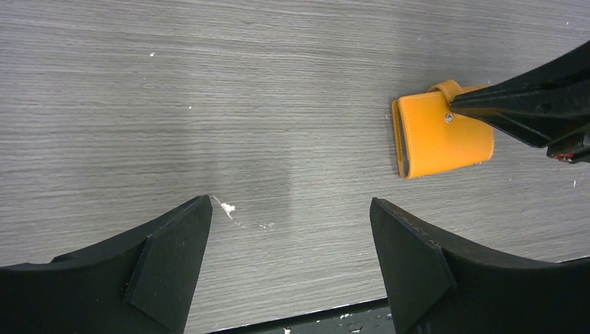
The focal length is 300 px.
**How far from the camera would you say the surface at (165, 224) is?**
Around 10.5 cm

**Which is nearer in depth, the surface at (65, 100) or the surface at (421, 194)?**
The surface at (65, 100)

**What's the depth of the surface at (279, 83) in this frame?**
Around 24.8 cm

